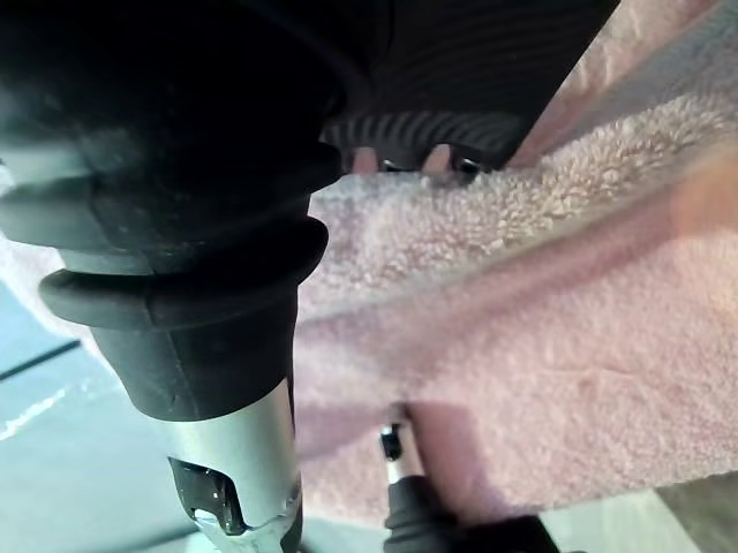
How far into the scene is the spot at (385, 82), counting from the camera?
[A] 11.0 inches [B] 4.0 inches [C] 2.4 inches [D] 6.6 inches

C

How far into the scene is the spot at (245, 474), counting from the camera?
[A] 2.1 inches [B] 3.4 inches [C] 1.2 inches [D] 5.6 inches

B

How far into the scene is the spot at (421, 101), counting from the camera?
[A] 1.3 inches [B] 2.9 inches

B

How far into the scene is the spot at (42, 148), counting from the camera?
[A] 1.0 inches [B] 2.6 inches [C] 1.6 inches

C

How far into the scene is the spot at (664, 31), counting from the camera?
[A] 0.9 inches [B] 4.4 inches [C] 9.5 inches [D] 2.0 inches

B

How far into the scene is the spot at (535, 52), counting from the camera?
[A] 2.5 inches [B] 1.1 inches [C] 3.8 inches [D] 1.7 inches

A

